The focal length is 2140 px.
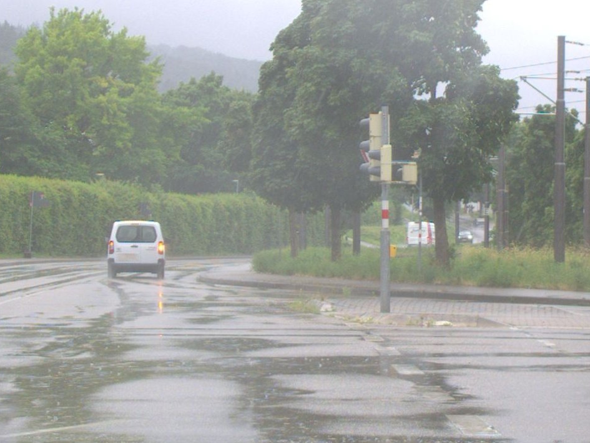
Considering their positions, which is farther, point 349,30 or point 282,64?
point 282,64

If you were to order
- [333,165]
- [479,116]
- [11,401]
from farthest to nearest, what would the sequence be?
[333,165], [479,116], [11,401]

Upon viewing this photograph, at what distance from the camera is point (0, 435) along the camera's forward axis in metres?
14.2

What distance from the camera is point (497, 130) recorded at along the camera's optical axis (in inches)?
2090

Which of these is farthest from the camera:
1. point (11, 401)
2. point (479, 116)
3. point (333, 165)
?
point (333, 165)

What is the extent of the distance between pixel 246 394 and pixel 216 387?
66 centimetres

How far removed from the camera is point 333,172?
208 ft

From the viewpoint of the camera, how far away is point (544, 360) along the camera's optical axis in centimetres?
2276

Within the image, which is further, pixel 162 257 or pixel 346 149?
pixel 162 257

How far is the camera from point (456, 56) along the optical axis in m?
52.3

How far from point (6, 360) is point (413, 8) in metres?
32.2

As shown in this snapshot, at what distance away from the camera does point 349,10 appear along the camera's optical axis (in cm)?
5345

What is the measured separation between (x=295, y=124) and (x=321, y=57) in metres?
10.4

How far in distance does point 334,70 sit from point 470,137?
3786mm

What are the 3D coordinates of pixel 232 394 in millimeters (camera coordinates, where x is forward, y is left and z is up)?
(18468, 538, -1484)

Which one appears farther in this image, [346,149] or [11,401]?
[346,149]

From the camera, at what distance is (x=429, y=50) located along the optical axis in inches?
2080

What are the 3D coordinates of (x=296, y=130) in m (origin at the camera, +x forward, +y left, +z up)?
(63.79, -0.04, 2.69)

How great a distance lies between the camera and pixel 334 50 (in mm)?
53135

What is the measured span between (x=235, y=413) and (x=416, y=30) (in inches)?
1444

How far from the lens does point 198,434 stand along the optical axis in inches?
586

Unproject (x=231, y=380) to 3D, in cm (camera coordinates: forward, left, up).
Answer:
(1950, 58, -144)

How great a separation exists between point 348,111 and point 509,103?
4009 mm
